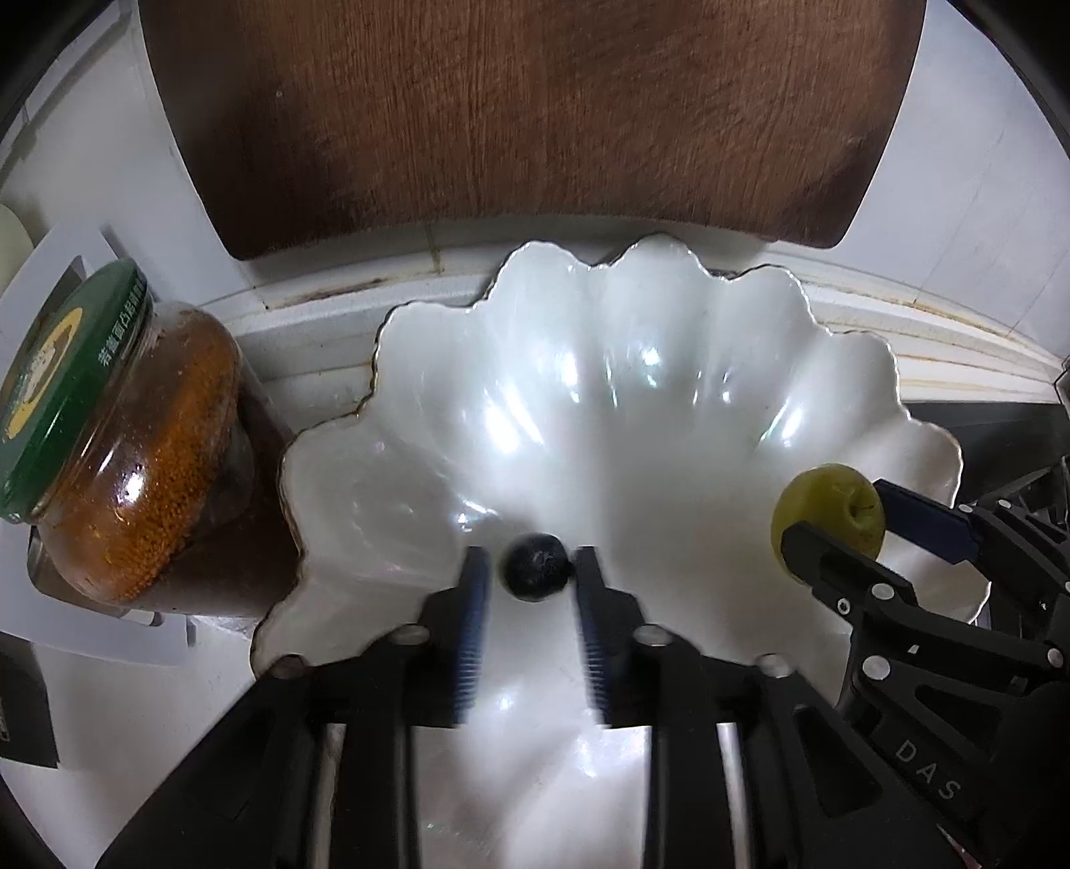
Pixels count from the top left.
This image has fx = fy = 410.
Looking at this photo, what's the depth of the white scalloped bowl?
around 7.4 in

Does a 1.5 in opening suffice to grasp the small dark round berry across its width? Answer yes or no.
yes

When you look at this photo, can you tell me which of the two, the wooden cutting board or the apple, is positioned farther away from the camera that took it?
the apple

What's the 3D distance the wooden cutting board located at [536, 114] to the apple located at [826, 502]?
around 6.3 in

